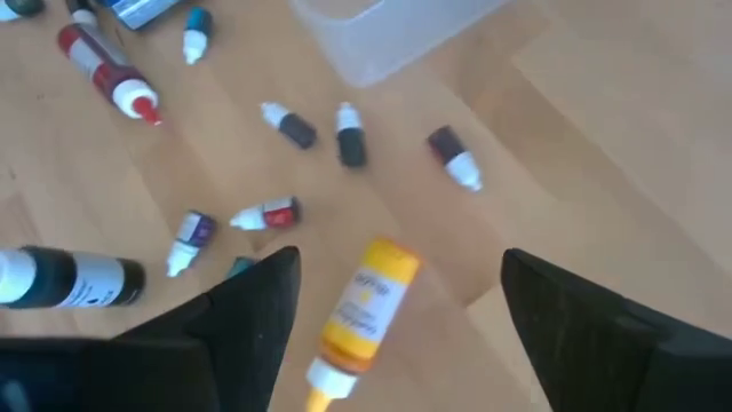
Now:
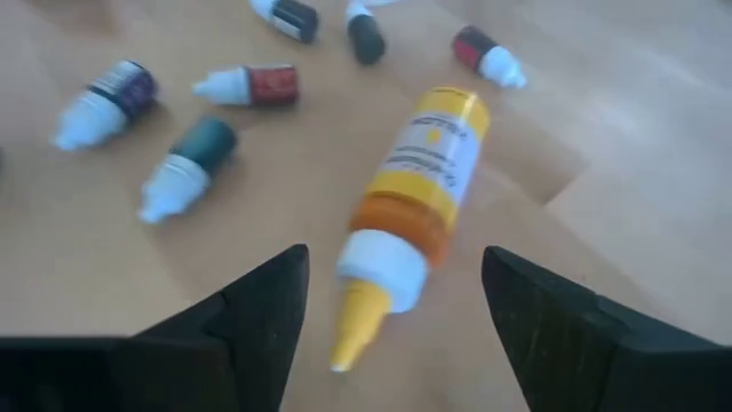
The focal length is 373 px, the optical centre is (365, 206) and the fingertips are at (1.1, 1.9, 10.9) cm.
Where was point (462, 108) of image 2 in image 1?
[391, 267]
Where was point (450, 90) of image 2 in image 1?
[386, 248]
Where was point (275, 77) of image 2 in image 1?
[280, 215]
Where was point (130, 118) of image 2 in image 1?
[201, 246]
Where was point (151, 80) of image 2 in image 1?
[211, 220]
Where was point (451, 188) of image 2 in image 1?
[371, 335]
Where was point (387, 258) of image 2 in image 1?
[328, 381]
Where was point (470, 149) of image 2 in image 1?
[394, 297]
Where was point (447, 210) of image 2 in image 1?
[366, 350]
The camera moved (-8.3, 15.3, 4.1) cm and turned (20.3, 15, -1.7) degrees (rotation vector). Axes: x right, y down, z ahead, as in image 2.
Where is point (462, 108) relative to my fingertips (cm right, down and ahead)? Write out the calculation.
In image 1: (391, 267)
Lens distortion: small
Corrected for the turn = (391, 267) rotated by (-20.3, -15, 1.7) degrees = (284, 421)
Disparity in y = 421 - 108 = 313 px
Pixels from centre = 421 - 206 = 215 px
Depth = (focal length · move down - pixels from centre · move ahead) / disparity = (373 · 15.3 - 215 · 4.1) / 313 = (5706.9 - 881.5) / 313 = 4825.4 / 313 = 15.4 cm
Right of the camera = (x - centre x) · depth / focal length = (462 - 365) · 15.4 / 373 = 4.0 cm
Down from the camera = (y - centre y) · depth / focal length = (108 - 206) · 15.4 / 373 = -4.0 cm
From the fingertips = (right, down, depth) - fingertips = (4.0, -4.0, 15.4) - (1.1, 1.9, 10.9) = (2.9, -5.9, 4.5) cm
Between the fingers? no
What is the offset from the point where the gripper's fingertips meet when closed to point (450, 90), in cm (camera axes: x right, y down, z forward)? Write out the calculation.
In image 1: (386, 248)
Lens distortion: small
Corrected for the turn = (386, 248) rotated by (-20.3, -15, 1.7) degrees = (279, 396)
Disparity in y = 396 - 90 = 306 px
Pixels from centre = 396 - 206 = 190 px
Depth = (focal length · move down - pixels from centre · move ahead) / disparity = (373 · 15.3 - 190 · 4.1) / 306 = (5706.9 - 779) / 306 = 4927.9 / 306 = 16.1 cm
Right of the camera = (x - centre x) · depth / focal length = (450 - 365) · 16.1 / 373 = 3.7 cm
Down from the camera = (y - centre y) · depth / focal length = (90 - 206) · 16.1 / 373 = -5.0 cm
From the fingertips = (right, down, depth) - fingertips = (3.7, -5.0, 16.1) - (1.1, 1.9, 10.9) = (2.6, -6.9, 5.2) cm
Between the fingers? no
